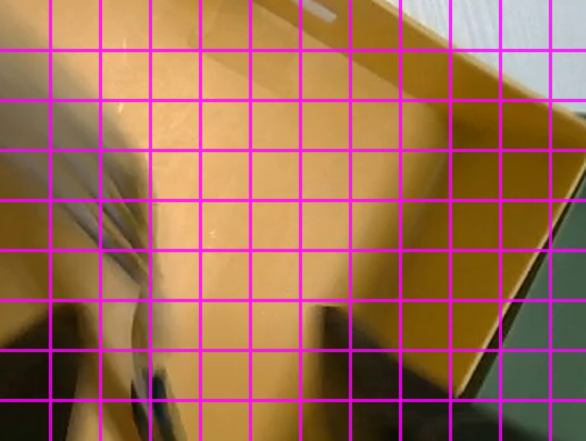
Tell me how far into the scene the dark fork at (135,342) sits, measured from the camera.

About 23.0 cm.

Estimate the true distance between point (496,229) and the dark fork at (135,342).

Just about 12.5 cm.

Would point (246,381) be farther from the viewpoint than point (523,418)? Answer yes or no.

no

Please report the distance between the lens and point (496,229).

23.5 cm.

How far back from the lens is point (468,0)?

The depth is 26.0 cm.

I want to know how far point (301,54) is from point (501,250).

About 9.1 cm apart.

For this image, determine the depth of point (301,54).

It's roughly 23.6 cm from the lens.

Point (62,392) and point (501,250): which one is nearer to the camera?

Point (62,392), I think.

